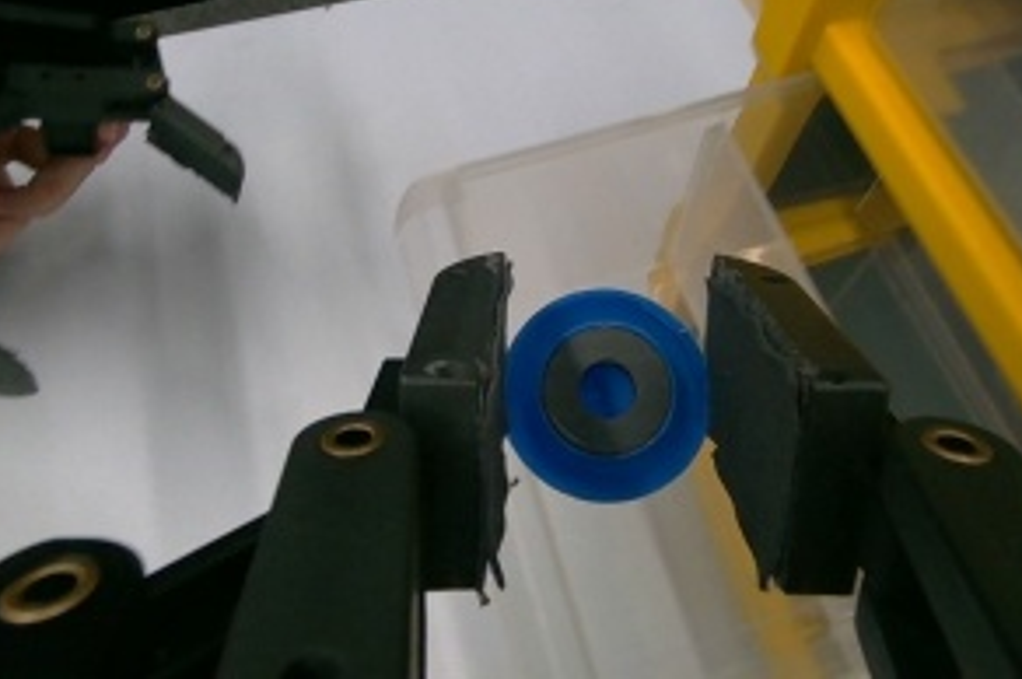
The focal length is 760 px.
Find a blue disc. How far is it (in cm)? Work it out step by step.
Position in the image: (607, 372)
Endpoints: (605, 288), (605, 502)
Size in pixels = 502 − 288 = 214 px
True size ≈ 2.4 cm
Distance = focal length × true size / size in pixels = 760 × 2.4 / 214 = 8.5 cm
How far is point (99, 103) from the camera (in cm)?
27.1
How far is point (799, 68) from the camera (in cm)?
18.4
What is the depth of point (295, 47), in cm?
44.8
